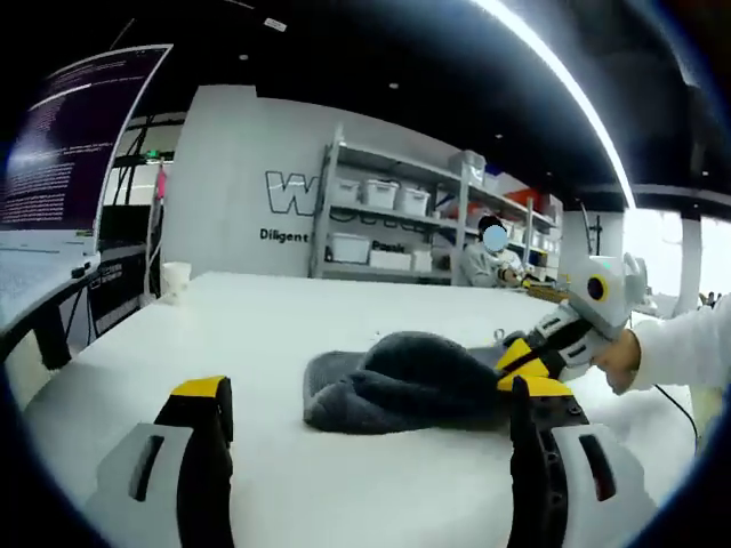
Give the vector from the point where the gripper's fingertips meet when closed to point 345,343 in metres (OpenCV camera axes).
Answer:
(-0.036, 0.064, 0.261)

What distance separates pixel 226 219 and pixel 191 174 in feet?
2.172

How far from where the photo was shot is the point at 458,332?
1.605 ft

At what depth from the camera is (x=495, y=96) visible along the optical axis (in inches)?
71.52

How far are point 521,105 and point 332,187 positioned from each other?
7.641 feet

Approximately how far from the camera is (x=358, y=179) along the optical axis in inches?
104.13

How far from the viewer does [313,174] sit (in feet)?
8.132

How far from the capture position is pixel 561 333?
184 millimetres

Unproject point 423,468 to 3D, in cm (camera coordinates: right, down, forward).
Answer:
(4.2, 15.1, 13.9)

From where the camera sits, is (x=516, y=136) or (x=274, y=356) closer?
(x=274, y=356)

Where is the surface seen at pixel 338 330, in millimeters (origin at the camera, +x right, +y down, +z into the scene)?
(-57, 106, 439)

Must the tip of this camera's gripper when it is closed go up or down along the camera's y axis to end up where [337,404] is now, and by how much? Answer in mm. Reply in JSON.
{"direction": "down", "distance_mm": 64}

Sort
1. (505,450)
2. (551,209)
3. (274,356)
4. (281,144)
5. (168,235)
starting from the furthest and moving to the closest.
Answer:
1. (551,209)
2. (281,144)
3. (168,235)
4. (274,356)
5. (505,450)

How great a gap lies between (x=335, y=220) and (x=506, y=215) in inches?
119.20

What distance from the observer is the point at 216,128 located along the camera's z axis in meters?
1.848

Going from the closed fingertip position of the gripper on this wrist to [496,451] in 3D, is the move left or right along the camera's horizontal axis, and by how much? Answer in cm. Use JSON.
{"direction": "right", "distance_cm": 11.5}

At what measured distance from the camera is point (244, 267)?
2345 mm

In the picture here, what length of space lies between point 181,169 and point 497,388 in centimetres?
283.2

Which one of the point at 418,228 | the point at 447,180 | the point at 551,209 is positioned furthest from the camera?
the point at 551,209

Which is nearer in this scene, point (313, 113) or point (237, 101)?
point (237, 101)

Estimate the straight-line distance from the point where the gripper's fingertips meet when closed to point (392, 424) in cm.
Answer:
10.8

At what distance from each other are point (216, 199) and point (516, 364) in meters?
2.665

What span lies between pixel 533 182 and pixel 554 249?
54.84 inches

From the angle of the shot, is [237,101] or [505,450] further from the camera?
[237,101]

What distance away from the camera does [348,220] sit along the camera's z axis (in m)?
2.709

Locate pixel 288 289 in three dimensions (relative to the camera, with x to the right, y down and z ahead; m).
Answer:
(-0.252, 0.050, 0.727)

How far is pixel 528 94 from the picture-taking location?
5.193 feet
